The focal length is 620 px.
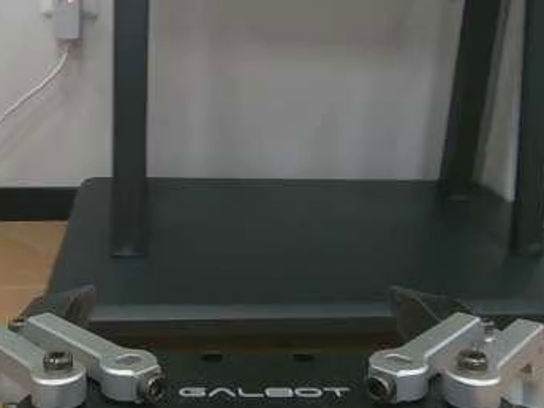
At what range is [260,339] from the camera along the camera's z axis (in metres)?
0.750

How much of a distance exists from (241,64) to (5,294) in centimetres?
50.7

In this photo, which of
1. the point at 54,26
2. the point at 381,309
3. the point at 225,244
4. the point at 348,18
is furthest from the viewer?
the point at 348,18

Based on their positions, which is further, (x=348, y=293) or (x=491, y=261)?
(x=491, y=261)

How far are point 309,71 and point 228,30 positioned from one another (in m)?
0.154

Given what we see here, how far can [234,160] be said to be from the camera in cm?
106.2

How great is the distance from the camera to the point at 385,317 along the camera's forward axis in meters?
0.683

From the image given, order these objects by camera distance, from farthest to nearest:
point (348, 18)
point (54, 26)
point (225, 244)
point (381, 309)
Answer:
1. point (348, 18)
2. point (54, 26)
3. point (225, 244)
4. point (381, 309)

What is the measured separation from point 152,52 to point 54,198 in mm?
298

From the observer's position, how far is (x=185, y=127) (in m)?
1.019

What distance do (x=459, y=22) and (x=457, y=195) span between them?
0.296m

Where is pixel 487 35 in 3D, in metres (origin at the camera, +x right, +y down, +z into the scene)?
(0.320, -0.253, 0.936)

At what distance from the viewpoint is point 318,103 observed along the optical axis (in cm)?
105.7

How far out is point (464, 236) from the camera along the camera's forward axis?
2.904 ft

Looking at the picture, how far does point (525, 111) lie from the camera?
2.631 feet

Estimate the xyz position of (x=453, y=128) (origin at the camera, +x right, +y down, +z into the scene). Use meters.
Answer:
(0.284, -0.120, 0.999)

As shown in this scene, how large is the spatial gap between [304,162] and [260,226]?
0.869 feet

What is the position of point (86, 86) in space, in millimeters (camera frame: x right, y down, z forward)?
(-301, -191, 965)

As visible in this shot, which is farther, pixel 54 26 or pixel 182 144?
pixel 182 144

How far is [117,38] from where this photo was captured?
68.5 cm

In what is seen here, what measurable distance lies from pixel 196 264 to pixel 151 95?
0.369m

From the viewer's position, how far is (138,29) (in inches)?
27.43

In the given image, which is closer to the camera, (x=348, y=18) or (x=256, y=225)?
(x=256, y=225)
